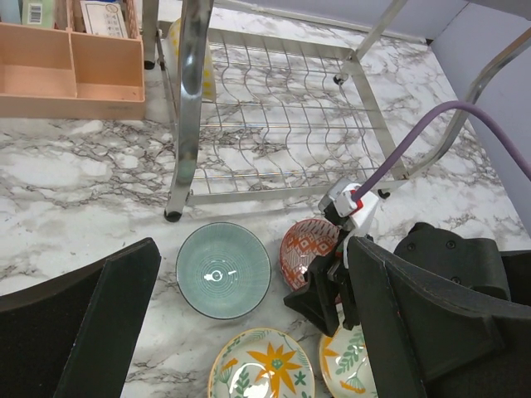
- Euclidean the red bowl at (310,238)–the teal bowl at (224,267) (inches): 5.3
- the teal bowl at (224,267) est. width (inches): 4.4
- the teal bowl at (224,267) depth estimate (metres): 0.424
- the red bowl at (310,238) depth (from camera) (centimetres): 47.8
